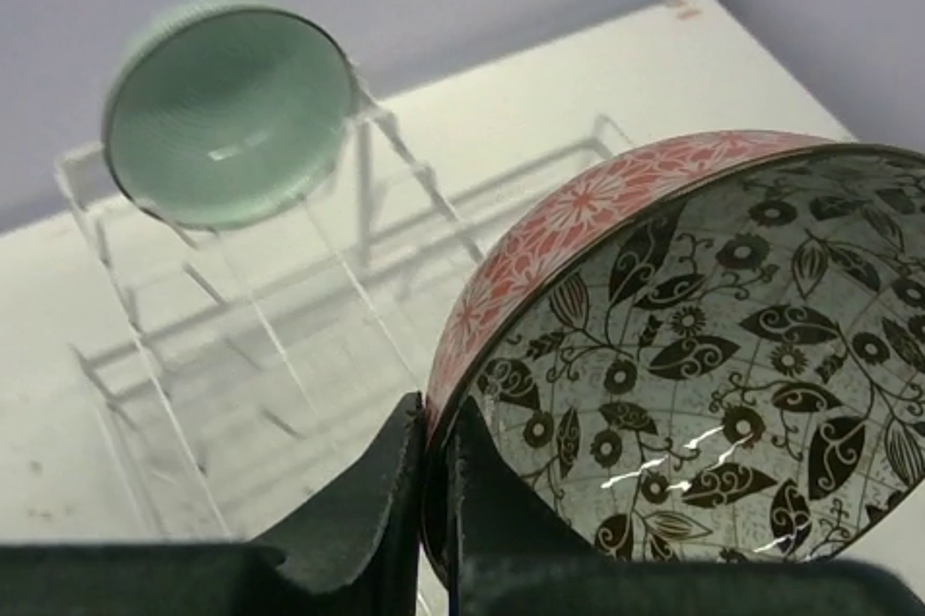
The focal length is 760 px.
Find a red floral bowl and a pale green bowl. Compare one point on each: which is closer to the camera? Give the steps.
Red floral bowl: pixel (723, 348), depth ≈ 18.0 cm
Pale green bowl: pixel (232, 100), depth ≈ 34.4 cm
Compare the depths: 18.0 < 34.4
Closer to the camera: red floral bowl
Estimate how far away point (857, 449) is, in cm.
17.0
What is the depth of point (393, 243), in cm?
64.3
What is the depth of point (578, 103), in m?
0.74
